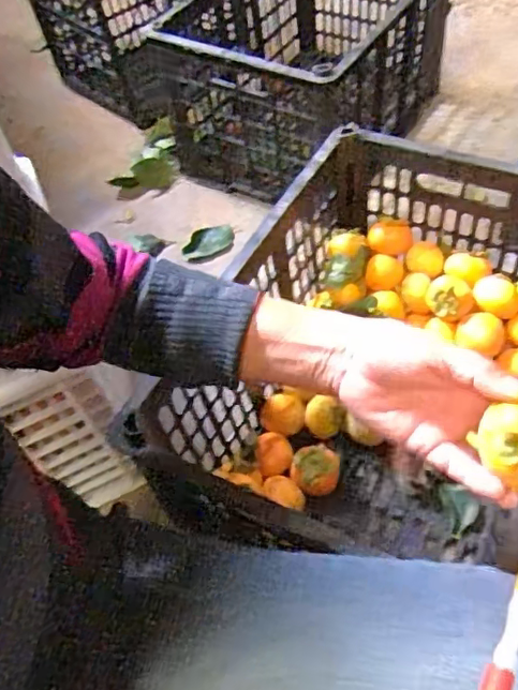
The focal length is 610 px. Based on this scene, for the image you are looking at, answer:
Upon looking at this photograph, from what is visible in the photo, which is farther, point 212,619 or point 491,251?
point 491,251

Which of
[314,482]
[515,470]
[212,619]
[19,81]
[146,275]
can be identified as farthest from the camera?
[19,81]

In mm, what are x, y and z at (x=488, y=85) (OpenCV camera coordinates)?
(489, -554, 1237)

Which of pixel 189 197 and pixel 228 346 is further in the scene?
pixel 189 197

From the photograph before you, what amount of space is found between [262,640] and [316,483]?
36.8cm

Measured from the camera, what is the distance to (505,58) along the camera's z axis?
4.244ft

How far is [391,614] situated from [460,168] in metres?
0.54

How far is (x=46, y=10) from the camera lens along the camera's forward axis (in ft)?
3.97

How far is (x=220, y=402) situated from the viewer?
705 mm

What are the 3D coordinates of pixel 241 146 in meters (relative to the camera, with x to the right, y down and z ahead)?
(-0.029, -0.350, 1.056)

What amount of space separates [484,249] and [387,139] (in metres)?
0.19

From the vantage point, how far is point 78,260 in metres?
0.38

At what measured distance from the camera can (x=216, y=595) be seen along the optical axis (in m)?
0.40

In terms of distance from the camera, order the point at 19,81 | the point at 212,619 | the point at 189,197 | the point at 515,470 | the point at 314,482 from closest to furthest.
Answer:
the point at 515,470, the point at 212,619, the point at 314,482, the point at 189,197, the point at 19,81

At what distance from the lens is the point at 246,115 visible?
3.287 feet

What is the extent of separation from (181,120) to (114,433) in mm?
772

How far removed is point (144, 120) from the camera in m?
1.25

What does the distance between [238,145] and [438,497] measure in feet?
2.22

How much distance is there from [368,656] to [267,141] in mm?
849

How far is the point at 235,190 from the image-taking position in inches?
44.04

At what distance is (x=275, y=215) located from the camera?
0.68 meters

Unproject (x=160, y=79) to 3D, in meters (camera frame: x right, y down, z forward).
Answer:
(-0.187, -0.510, 1.156)

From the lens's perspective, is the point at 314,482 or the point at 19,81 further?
the point at 19,81
